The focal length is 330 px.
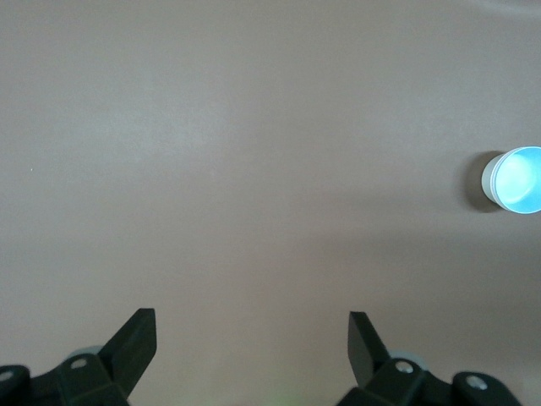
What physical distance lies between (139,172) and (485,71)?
2.219 feet

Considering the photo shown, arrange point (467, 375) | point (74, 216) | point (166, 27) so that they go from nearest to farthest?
1. point (467, 375)
2. point (166, 27)
3. point (74, 216)

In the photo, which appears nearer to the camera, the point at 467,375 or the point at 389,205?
the point at 467,375

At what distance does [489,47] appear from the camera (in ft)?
1.967

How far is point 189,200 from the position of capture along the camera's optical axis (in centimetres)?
63.0

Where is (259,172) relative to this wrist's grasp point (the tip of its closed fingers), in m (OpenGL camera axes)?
(-0.015, 0.128, -0.460)

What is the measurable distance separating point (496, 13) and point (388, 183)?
0.360 meters

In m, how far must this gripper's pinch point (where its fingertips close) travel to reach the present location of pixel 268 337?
0.541

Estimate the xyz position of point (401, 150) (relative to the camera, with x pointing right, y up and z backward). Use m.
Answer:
(0.245, 0.106, -0.622)

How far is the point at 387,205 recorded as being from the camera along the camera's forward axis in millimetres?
634

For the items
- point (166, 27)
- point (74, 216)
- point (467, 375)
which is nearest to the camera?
point (467, 375)

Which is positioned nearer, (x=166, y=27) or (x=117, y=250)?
(x=166, y=27)

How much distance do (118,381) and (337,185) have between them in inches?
21.70

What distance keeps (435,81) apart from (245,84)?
0.354 metres

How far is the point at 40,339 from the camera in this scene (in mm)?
663

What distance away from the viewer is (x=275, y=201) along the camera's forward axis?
0.632 meters

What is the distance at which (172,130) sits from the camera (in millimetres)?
614

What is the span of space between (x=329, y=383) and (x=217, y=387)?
23.3cm

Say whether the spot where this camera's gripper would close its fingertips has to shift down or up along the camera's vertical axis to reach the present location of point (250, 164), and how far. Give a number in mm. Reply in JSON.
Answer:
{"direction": "up", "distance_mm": 142}

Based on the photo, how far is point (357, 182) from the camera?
0.629m

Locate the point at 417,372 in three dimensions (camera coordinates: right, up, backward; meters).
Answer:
(0.046, -0.053, -0.103)

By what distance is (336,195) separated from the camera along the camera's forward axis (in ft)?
2.071

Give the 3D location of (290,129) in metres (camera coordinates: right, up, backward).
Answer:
(0.032, 0.144, -0.615)

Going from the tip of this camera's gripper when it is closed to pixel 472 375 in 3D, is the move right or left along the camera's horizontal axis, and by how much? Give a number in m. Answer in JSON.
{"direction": "right", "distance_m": 0.072}

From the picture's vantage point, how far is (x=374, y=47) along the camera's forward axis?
23.54 inches

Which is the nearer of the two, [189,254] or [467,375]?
[467,375]

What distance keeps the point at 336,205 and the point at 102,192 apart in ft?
1.482
